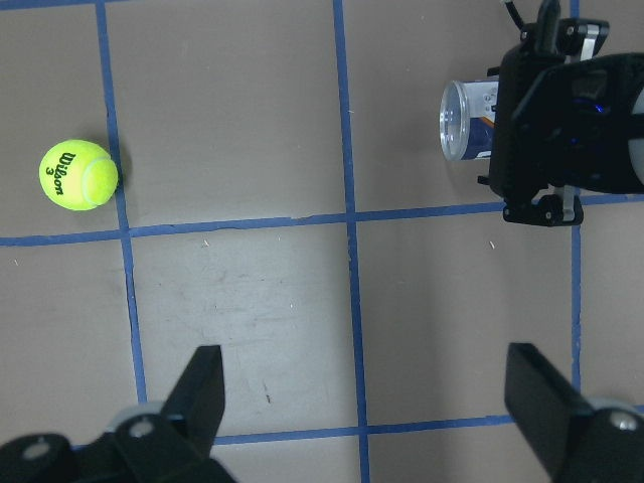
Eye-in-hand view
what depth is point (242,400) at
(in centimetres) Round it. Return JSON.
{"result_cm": 52}
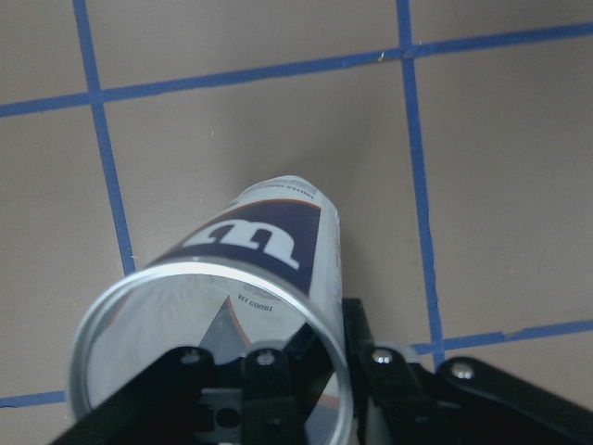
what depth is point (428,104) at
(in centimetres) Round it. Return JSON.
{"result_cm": 34}
